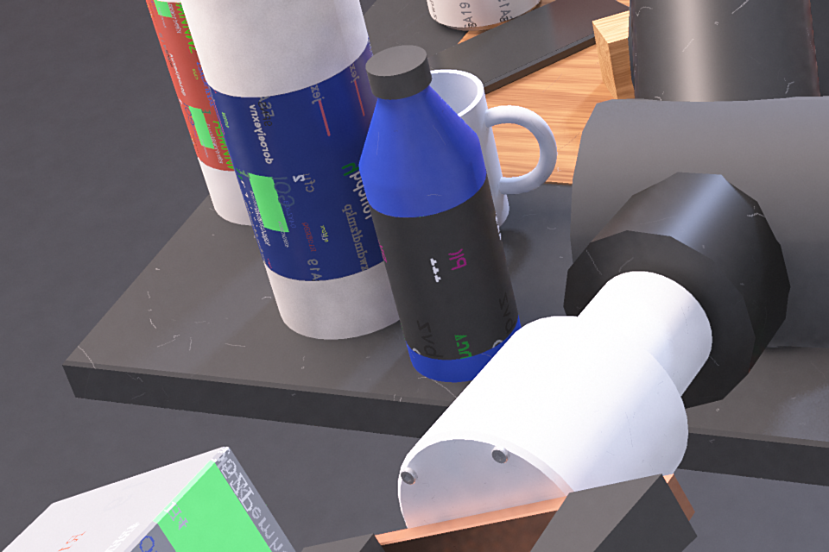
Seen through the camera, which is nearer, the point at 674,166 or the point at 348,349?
the point at 674,166

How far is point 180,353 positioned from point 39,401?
5.630 ft

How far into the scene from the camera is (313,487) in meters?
2.328

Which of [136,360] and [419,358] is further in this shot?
[136,360]

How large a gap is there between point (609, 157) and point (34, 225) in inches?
102.70

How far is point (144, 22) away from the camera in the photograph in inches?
146.35

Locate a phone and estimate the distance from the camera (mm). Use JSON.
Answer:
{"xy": [527, 42], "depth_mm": 1181}

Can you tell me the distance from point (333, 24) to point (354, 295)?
0.511ft

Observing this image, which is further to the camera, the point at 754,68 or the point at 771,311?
the point at 754,68

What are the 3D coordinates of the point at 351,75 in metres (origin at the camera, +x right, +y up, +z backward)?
(-0.032, 0.102, -0.884)

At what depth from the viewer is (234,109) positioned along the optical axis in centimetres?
88.7

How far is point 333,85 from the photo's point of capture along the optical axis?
878 mm

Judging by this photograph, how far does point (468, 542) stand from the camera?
0.475 m

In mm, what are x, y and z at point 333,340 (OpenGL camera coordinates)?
(-45, -36, -959)

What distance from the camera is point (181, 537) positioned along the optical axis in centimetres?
36.2

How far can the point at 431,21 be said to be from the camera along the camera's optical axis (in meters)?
1.263

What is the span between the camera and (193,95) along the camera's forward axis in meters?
1.035

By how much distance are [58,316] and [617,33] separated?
1.884m
